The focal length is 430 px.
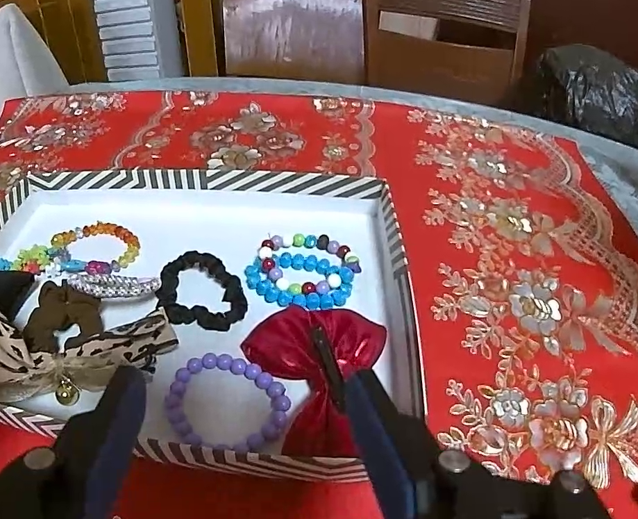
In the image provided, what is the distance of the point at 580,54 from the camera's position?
2.149 feet

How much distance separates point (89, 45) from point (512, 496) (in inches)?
52.89

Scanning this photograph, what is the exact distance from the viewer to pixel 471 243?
0.345 m

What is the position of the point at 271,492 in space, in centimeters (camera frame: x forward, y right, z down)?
(19.1, -2.0, 11.8)

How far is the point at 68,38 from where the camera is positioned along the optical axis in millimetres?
949

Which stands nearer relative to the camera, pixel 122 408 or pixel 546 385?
pixel 122 408

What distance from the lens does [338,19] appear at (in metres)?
0.859

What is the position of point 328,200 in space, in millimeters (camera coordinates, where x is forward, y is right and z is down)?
(348, 8, -48)

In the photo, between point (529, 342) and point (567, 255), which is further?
point (567, 255)

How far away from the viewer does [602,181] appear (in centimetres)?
45.7

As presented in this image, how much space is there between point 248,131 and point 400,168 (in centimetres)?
17.7

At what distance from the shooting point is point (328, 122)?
1.620ft

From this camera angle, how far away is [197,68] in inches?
41.80

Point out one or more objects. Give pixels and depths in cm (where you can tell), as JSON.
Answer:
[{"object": "purple bead bracelet", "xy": [225, 399]}, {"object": "striped tray", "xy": [398, 262], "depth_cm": 27.8}]

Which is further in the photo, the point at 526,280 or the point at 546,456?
the point at 526,280

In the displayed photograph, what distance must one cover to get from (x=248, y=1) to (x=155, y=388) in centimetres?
95.7

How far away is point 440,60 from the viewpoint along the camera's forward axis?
33.10 inches

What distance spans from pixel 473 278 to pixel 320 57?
787mm
